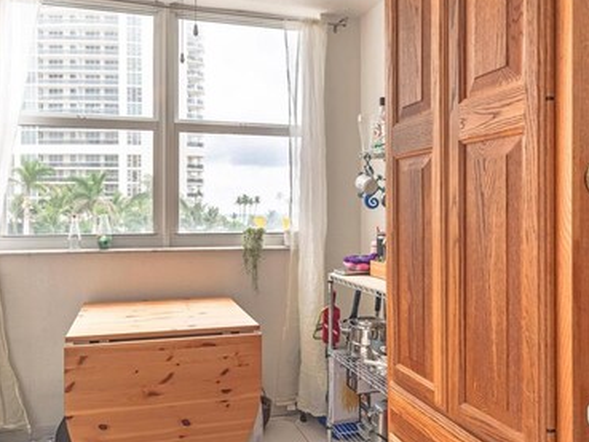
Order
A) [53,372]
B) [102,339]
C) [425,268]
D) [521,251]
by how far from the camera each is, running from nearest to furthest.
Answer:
[521,251] < [425,268] < [102,339] < [53,372]

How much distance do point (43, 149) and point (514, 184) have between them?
8.07 ft

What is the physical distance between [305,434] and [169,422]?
41.9 inches

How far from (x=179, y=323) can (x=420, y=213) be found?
4.23 feet

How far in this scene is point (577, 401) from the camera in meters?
0.81

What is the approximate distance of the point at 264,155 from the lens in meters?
2.97

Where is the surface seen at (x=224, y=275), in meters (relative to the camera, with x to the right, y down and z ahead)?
(-0.43, 0.32, 2.73)

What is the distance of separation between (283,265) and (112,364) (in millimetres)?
1294

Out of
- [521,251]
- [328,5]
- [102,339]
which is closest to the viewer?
[521,251]

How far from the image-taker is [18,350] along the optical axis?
235 centimetres

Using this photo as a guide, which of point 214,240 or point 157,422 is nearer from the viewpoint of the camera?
point 157,422

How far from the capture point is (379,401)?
2419 mm

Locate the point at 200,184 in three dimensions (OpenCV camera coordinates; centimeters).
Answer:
(-59, -23, 281)

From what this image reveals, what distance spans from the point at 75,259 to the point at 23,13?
1.36m

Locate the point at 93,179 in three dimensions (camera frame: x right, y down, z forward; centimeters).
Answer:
(-118, -24, 258)

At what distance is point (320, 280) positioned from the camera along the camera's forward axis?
2831 mm

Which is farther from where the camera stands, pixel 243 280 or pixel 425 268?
pixel 243 280

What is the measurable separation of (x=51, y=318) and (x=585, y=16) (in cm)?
256

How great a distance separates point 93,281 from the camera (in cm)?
247

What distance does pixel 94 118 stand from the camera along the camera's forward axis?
102 inches

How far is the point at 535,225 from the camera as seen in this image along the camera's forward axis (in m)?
0.85

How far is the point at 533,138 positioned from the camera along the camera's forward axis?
840mm

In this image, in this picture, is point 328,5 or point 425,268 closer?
point 425,268
